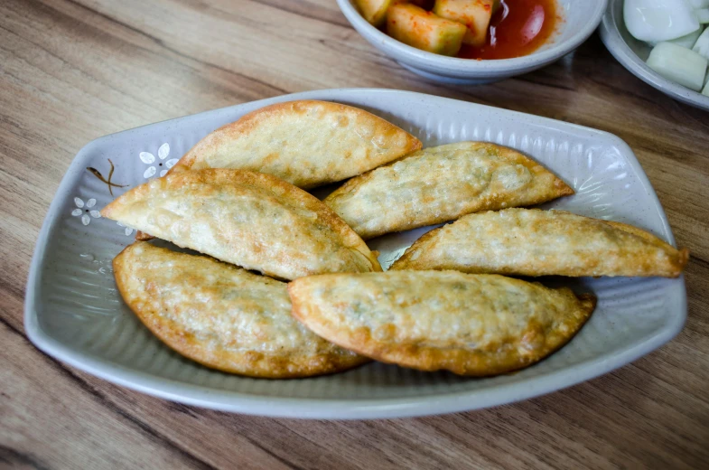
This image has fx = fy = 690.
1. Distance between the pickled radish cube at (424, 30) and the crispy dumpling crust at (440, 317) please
around 16.5 cm
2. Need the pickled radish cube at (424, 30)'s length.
around 4.0 cm
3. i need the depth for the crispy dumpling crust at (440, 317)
around 24.4 cm
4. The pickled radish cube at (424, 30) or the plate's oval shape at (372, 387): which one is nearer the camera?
the plate's oval shape
